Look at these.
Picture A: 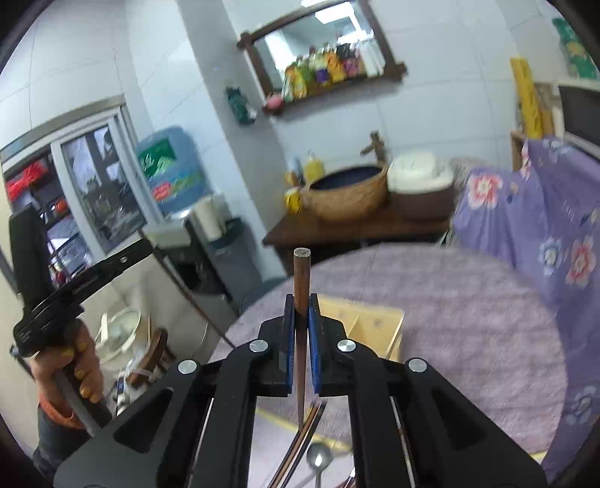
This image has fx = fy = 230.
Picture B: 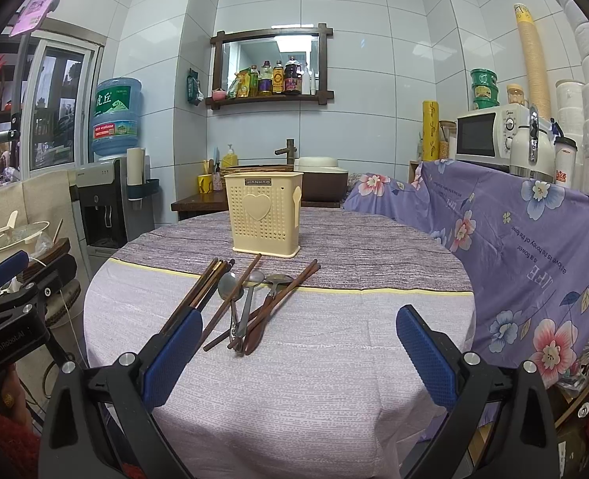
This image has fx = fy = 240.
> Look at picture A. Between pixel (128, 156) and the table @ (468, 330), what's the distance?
Just about 59.1 inches.
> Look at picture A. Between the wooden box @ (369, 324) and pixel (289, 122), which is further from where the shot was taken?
Looks like pixel (289, 122).
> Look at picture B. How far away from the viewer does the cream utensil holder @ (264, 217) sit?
I'd estimate 17.4 inches.
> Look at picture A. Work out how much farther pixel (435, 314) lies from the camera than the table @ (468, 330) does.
My estimate is 2.7 inches.
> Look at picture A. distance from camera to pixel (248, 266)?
Maybe 47.4 inches.
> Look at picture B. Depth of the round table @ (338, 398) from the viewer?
Somewhere near 6.7 inches.
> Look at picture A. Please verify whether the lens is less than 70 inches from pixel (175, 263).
Yep
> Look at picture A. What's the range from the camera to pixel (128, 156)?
36.0 inches or so.
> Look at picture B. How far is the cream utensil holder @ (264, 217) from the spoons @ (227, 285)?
~6.3 inches
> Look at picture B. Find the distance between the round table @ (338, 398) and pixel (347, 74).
Approximately 61.2 inches.
